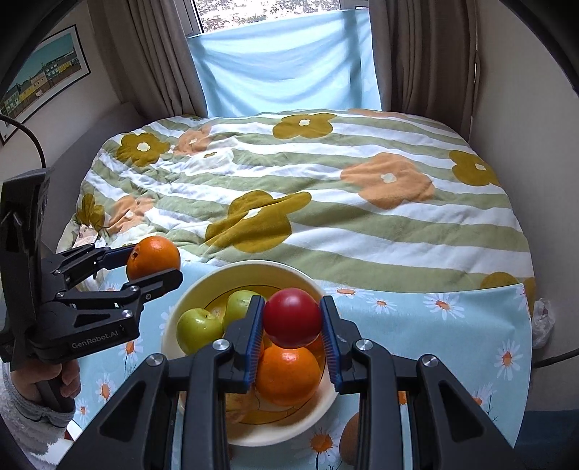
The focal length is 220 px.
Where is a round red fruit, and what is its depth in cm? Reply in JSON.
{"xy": [292, 317], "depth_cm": 10.7}
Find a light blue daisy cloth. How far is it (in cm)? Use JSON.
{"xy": [434, 325], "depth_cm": 20.2}
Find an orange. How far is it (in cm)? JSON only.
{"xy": [288, 374], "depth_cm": 15.6}
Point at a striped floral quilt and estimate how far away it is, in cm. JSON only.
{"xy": [326, 217], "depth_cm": 54.0}
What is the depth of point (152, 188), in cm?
83.2
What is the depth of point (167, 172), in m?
0.875
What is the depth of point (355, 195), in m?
0.563
